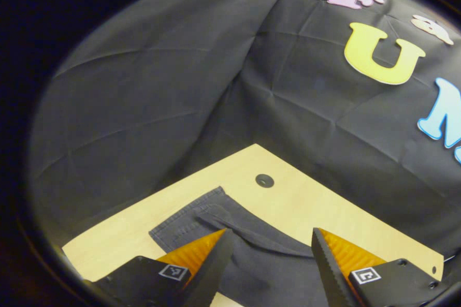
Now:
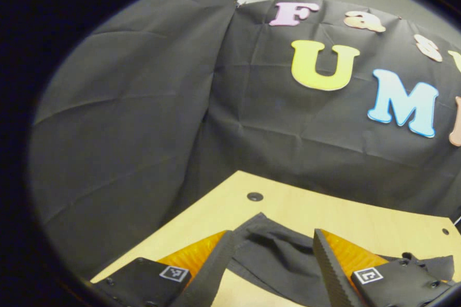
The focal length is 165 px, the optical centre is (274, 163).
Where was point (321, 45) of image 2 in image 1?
[384, 34]
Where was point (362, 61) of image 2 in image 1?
[426, 64]
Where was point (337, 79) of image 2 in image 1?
[395, 74]
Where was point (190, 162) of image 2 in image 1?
[209, 124]
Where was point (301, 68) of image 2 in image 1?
[356, 50]
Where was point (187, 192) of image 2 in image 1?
[198, 153]
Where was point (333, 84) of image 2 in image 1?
[389, 78]
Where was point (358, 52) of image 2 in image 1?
[423, 54]
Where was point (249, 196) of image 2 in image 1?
[258, 178]
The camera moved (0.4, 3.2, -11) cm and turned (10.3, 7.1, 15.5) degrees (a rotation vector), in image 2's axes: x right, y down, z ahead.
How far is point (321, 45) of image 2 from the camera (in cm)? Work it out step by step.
Match in image 1: (384, 34)
Lens distortion: too large to triangulate
Depth by eye ≈ 61.5 cm
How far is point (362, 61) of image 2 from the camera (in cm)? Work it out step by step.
Match in image 1: (426, 64)
Lens distortion: too large to triangulate
Depth by eye ≈ 57.3 cm
